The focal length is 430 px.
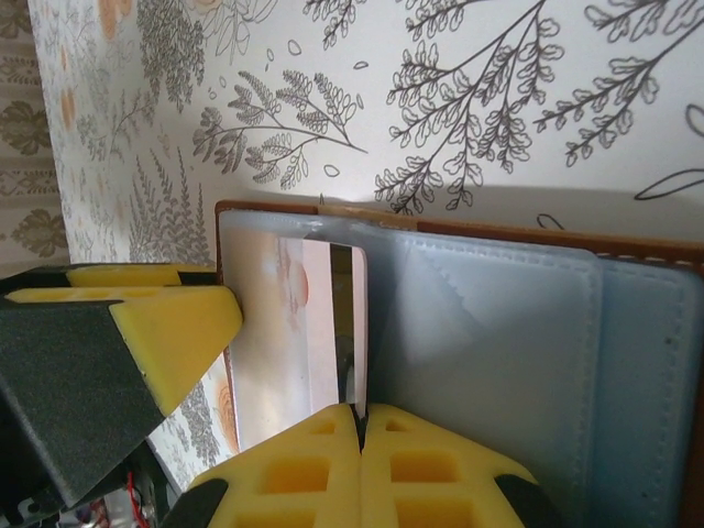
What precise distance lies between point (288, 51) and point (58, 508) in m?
0.146

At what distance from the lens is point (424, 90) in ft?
0.290

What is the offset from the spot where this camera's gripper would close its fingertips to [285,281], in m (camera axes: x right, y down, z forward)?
(-0.021, -0.031, 0.028)

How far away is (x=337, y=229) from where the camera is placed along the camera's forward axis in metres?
0.102

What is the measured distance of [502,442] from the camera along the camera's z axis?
74 millimetres

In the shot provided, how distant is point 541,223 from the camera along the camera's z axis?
0.074 metres

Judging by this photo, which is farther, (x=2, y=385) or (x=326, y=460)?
(x=2, y=385)

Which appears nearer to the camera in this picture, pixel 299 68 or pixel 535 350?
pixel 535 350

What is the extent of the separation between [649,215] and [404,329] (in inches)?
1.80

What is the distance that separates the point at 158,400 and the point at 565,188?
0.114 m

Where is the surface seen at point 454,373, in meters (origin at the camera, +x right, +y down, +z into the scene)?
(0.018, 0.020, 0.079)

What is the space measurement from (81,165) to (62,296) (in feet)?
1.109

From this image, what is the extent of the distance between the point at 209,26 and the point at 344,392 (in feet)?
0.457

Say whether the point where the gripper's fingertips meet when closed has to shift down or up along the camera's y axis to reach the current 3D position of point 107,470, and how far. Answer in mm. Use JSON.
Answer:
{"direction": "down", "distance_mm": 22}

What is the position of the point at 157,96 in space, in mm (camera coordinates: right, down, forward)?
(-98, -83, 211)

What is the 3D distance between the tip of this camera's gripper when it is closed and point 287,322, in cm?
4.0

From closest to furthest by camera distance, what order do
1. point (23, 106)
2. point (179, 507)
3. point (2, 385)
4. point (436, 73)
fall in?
point (179, 507)
point (436, 73)
point (2, 385)
point (23, 106)

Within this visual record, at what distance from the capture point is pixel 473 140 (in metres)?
0.081

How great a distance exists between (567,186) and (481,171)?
17 mm

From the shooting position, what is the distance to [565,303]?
0.062m

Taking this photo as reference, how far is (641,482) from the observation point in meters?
0.060

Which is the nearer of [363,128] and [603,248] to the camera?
[603,248]

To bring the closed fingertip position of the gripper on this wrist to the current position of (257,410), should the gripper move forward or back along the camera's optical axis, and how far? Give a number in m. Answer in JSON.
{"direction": "forward", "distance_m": 0.052}

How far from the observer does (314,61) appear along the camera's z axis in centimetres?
11.4

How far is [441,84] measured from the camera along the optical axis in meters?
0.085

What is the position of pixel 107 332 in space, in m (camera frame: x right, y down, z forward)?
(-0.066, 0.018, 0.113)

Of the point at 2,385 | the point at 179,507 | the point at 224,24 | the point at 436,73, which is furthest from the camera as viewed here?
the point at 224,24
